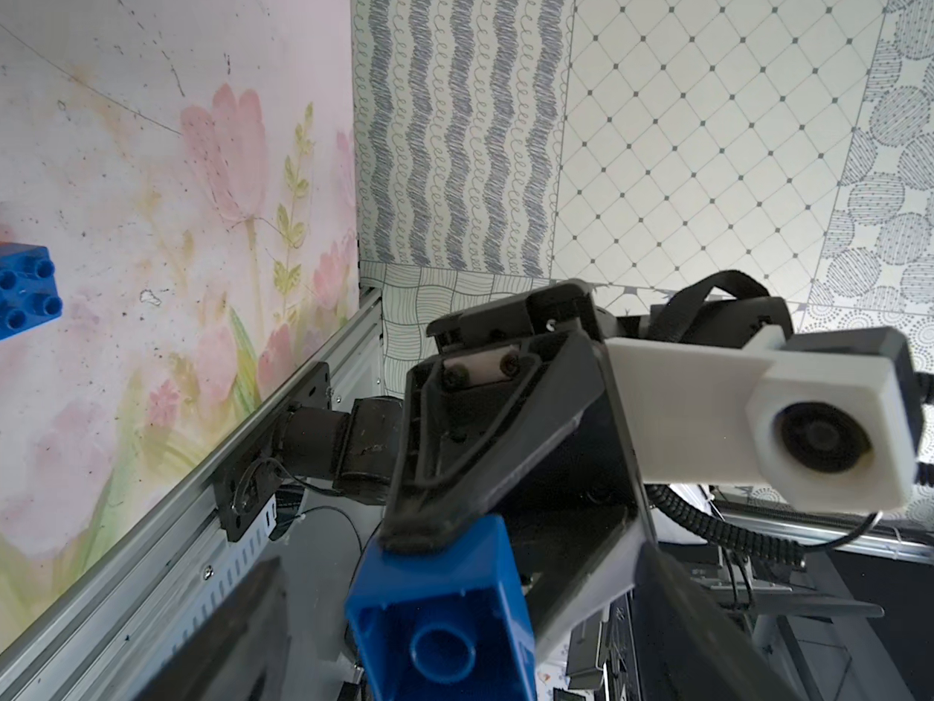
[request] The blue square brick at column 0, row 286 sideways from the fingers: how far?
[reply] 18.9 cm left, approximately.
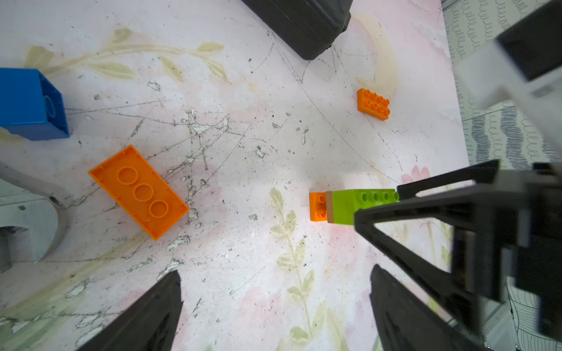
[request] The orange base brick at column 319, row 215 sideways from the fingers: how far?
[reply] 4.8 cm right, approximately.
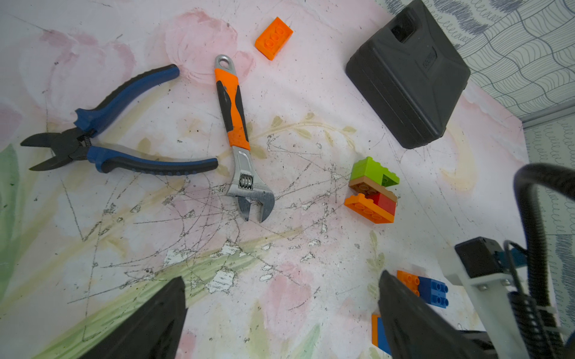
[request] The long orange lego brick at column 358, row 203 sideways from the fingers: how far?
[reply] 10.3 cm right, approximately.
